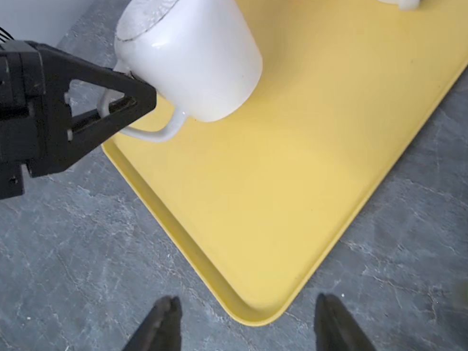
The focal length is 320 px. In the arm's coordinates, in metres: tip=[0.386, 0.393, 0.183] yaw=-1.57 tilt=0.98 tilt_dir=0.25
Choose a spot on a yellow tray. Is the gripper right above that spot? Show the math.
Yellow tray: pixel (294, 191)
Spot straight below the gripper: (322, 304)
Error right in the picture ~ -0.014 m
Error up in the picture ~ 0.080 m
Picture right, in the arm's axes = (cos(yaw), sin(yaw)) = (cos(-1.57), sin(-1.57)) = (0.001, -1.000)
Picture up, in the arm's axes = (-sin(yaw), cos(yaw)) = (1.000, 0.001)
Move = error right * picture right + error up * picture up = -0.014 * (0.001, -1.000) + 0.080 * (1.000, 0.001) = (0.080, 0.014) m
Target = tip + move = (0.386, 0.393) + (0.080, 0.014) = (0.466, 0.407) m
Length of the move = sqrt(0.080**2 + 0.014**2) = 0.081 m
Lined up (within 0.02 m)? 0.081 >= 0.02, so no
